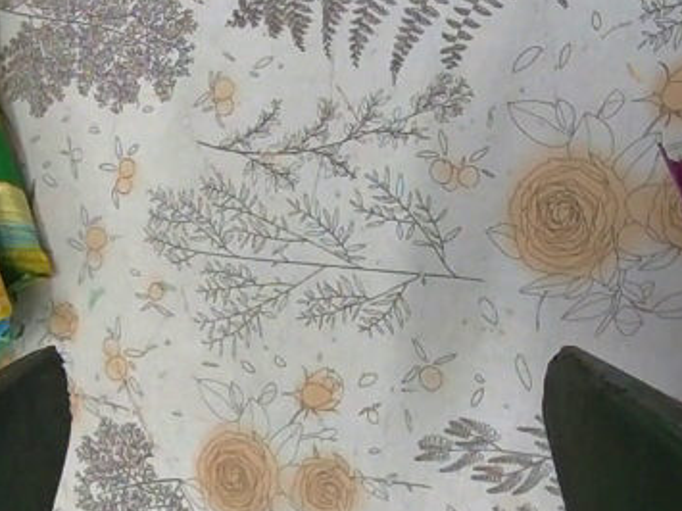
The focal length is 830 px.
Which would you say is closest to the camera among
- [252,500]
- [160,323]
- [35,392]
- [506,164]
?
[35,392]

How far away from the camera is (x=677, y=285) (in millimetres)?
275

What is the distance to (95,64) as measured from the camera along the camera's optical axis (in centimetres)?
38.6

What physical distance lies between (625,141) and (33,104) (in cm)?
27.7

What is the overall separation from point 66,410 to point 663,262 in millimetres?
205

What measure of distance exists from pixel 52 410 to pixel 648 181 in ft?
0.699

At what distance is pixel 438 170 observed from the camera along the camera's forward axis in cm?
31.2

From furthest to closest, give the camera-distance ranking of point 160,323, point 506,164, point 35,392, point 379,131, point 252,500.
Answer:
point 160,323, point 252,500, point 379,131, point 506,164, point 35,392

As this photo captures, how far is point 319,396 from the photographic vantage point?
0.331 meters

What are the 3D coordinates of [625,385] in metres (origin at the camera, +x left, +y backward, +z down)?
(-0.041, -0.120, 0.019)

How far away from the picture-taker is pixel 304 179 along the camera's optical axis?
0.336m

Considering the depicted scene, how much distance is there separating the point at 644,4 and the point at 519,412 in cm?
14.5

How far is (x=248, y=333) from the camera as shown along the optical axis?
346 mm

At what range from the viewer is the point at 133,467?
0.371 meters

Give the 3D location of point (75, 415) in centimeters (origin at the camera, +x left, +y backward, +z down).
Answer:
(12.5, -38.7, 7.6)

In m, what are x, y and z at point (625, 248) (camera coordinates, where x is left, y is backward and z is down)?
(-0.095, -0.282, -0.002)

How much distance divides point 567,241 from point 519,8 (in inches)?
3.34

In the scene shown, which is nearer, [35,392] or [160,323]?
[35,392]

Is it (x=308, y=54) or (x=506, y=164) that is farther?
(x=308, y=54)

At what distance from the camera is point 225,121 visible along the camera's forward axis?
0.353m

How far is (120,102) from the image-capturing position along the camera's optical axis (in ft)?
1.245

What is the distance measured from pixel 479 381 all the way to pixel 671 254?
0.259ft

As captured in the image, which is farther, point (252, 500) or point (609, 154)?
point (252, 500)
